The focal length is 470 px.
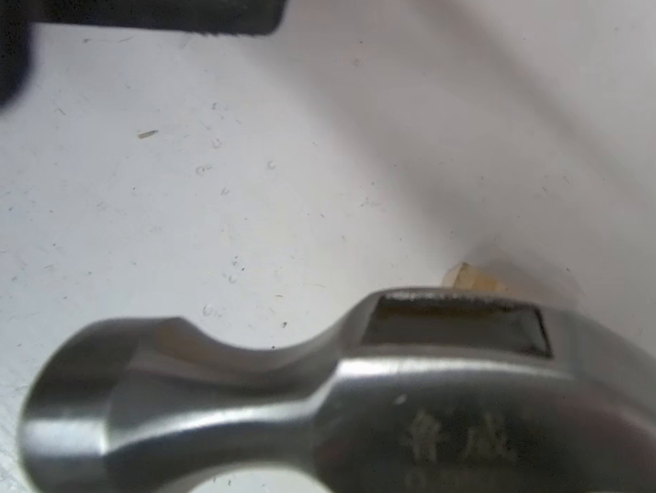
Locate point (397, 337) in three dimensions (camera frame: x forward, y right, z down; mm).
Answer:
(72, 11, 13)

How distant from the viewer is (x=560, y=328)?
0.070 m

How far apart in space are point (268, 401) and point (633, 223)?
254 mm

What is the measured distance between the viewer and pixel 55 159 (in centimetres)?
25.7

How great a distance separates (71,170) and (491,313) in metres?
0.231

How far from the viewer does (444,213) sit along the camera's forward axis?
0.249 m

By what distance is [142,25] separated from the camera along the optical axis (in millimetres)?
115

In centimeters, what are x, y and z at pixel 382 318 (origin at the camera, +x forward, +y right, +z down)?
(7.7, 0.9, 1.1)

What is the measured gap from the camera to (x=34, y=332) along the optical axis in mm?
245

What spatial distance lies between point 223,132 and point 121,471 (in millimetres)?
194

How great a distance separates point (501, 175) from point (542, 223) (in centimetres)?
3.4

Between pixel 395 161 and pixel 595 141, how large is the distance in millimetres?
124

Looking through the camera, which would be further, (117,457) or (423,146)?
(423,146)

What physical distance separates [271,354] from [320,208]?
0.164 metres

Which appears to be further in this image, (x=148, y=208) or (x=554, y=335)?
(x=148, y=208)

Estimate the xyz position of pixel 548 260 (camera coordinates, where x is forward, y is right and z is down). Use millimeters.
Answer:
(243, 123, 8)

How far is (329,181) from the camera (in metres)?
0.253

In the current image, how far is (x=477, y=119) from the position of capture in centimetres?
25.8

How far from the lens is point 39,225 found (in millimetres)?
252

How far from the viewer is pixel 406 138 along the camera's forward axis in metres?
0.256

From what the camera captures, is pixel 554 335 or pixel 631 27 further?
pixel 631 27

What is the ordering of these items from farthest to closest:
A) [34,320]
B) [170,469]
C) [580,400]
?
[34,320], [170,469], [580,400]

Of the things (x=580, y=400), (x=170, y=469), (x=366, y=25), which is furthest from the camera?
(x=366, y=25)
